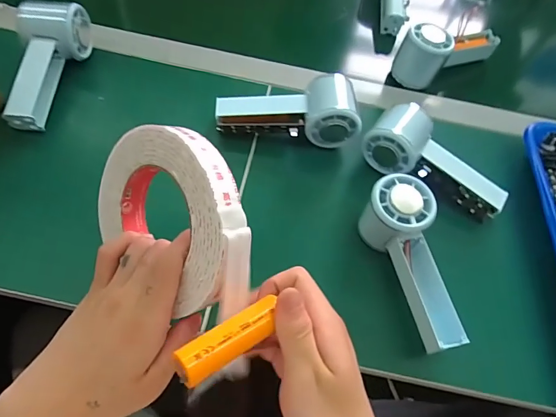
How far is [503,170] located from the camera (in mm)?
453

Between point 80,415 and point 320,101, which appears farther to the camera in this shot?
point 320,101

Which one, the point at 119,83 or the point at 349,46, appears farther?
the point at 349,46

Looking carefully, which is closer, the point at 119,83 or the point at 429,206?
the point at 429,206

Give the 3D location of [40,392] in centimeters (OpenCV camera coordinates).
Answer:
(-15.6, 12.1, 26.1)

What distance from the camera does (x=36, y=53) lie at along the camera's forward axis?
1.373 feet

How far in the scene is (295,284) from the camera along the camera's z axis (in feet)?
0.864

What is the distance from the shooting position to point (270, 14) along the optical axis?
115.4cm

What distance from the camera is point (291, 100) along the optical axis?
42.5 centimetres

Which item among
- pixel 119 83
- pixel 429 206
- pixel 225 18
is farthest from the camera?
pixel 225 18

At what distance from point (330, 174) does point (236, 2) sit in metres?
0.907

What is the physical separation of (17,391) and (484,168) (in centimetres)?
49.6

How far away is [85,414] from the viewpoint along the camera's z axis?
25.6 centimetres

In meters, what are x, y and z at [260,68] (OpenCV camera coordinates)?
(-0.023, -0.176, 0.499)

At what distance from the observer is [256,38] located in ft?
3.899

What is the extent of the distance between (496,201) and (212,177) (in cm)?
30.2

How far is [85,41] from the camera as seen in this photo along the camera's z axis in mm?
456

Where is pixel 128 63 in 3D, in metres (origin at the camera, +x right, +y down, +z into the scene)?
(-0.177, -0.172, 0.472)

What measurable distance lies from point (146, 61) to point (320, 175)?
25.3 cm

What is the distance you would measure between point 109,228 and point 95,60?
25.4cm

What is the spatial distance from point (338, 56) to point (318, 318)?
1067 mm

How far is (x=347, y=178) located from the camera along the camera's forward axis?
0.427 m

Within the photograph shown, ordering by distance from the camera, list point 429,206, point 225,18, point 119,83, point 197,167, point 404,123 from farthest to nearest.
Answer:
point 225,18
point 119,83
point 404,123
point 429,206
point 197,167
